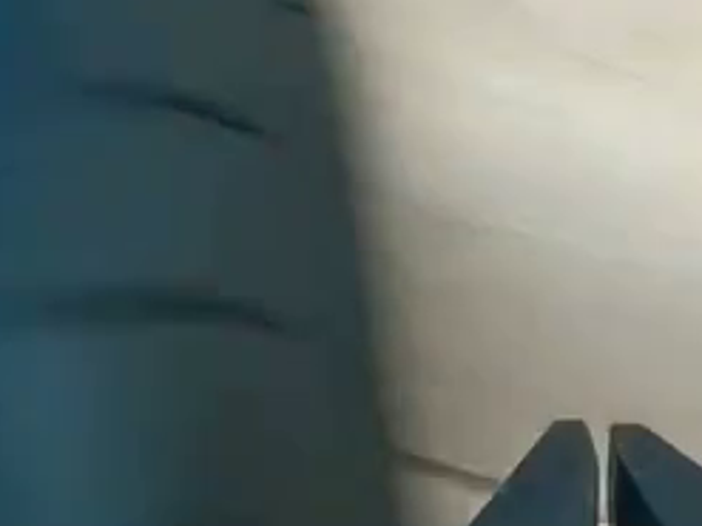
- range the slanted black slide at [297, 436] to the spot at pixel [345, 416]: 0.8 centimeters
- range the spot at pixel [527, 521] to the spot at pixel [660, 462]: 1.9 centimeters
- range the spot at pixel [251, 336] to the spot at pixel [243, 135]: 3.1 centimeters
